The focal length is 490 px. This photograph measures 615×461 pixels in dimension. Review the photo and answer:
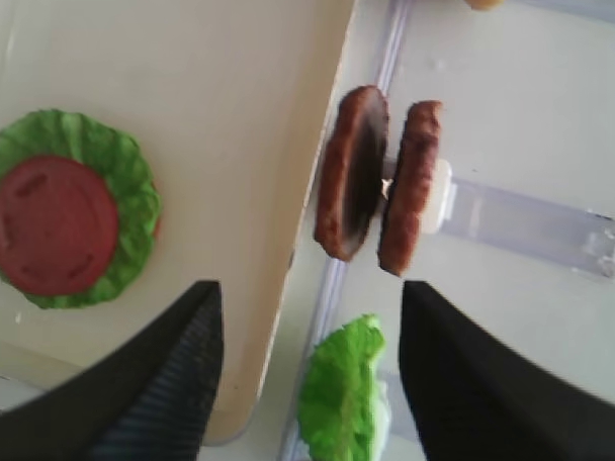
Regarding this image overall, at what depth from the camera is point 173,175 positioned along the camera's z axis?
0.318 m

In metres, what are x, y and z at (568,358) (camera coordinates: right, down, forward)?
(0.155, 0.076, 0.297)

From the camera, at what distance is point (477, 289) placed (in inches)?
11.85

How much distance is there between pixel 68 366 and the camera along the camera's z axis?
1.081ft

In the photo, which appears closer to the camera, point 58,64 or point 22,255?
point 22,255

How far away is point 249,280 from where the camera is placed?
1.038 ft

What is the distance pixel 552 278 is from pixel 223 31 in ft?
0.831

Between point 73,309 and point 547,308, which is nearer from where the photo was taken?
point 547,308

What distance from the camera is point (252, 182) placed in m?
0.314

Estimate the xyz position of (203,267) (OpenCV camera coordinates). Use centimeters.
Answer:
(-6.6, 2.4, 31.9)

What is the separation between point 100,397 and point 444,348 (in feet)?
0.187

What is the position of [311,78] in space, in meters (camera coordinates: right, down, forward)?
(0.002, -0.096, 0.308)

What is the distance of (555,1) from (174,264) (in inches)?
11.13

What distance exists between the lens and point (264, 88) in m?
0.311

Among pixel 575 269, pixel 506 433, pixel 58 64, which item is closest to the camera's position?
pixel 506 433

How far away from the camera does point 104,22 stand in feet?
1.048

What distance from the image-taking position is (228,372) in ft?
1.051

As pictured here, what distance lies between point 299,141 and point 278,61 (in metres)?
0.052

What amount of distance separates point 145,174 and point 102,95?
0.221 feet

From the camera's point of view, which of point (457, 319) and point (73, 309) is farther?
point (73, 309)

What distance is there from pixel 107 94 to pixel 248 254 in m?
0.139

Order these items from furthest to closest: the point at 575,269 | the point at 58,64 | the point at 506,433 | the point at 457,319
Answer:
the point at 58,64 → the point at 575,269 → the point at 457,319 → the point at 506,433

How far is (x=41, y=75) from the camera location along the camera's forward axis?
0.328 metres
